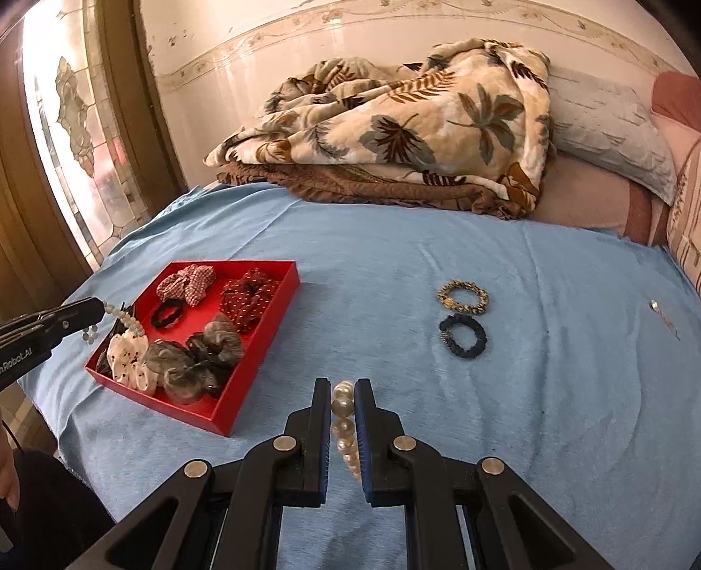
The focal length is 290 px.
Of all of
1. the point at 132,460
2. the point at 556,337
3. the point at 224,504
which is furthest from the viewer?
the point at 556,337

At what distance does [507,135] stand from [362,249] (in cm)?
35.9

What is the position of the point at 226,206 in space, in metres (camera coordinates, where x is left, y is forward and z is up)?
(0.307, 0.653, 0.202)

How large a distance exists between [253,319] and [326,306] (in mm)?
89

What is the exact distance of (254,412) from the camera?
0.776 ft

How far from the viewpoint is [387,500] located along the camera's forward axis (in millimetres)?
59

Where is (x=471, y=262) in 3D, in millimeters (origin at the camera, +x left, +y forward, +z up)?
(-174, 387, 34)

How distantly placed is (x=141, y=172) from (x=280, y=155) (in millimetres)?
799

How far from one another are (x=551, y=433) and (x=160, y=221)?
882 mm

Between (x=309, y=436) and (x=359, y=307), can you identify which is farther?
(x=359, y=307)

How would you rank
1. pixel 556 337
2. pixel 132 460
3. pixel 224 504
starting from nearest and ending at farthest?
pixel 224 504, pixel 132 460, pixel 556 337

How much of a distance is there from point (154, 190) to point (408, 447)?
134.3 cm

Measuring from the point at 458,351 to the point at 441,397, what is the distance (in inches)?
2.19

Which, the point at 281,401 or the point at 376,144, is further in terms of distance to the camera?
the point at 376,144

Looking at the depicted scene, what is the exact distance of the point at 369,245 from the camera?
44.9 cm

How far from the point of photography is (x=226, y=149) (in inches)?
30.20

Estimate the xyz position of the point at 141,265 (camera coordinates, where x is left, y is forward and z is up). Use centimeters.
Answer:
(44.8, 50.0, 5.2)

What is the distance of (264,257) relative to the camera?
0.453 metres

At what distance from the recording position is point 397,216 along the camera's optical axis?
52.7cm

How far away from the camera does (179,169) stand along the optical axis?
1.070 meters

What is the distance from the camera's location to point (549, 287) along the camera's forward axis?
0.329 m

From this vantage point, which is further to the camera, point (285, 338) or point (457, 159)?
point (457, 159)

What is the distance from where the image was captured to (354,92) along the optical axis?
0.591m
